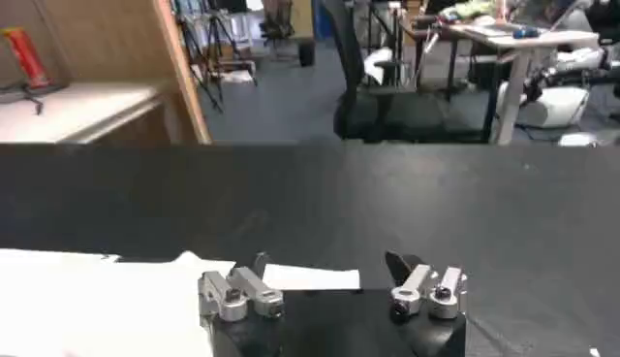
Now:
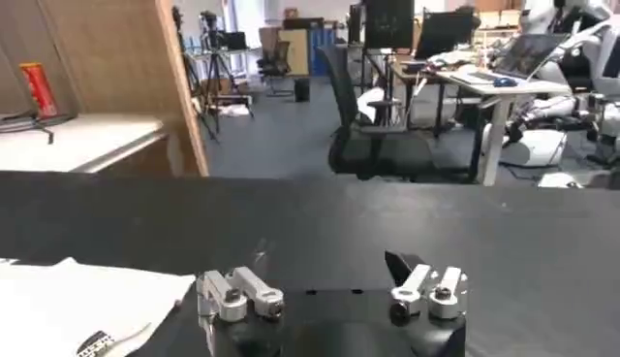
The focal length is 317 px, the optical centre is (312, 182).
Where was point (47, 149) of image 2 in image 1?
[36, 121]
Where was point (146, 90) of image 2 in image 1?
[139, 56]
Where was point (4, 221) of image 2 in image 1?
out of view
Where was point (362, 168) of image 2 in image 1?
[369, 133]
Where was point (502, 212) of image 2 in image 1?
[523, 176]
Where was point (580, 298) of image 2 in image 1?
[618, 273]
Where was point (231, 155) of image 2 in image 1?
[235, 124]
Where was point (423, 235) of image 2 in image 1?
[433, 202]
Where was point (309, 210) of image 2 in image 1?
[307, 177]
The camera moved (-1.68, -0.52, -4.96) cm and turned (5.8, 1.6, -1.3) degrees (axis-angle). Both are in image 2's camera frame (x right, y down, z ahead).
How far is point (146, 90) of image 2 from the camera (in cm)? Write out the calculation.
Same point in image 1: (139, 56)
Lens distortion: small
Without the rotation = (139, 56) rotated by (-5.8, -1.6, 1.3) degrees = (136, 86)
Parallax in x = 136 - 146 = -10 px
Pixels from centre = 136 - 312 = -176 px
Depth = (focal length * move right - pixels from centre * move ahead) / parallax = (317 * (-1.68) - (-176) * (-4.96)) / (-10) = (-532.56 - 872.96) / (-10) = -1405.52 / (-10) = 140.6 cm
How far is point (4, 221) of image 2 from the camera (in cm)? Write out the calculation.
Same point in image 1: out of view, so can't triangulate
Depth: about 54.2 cm
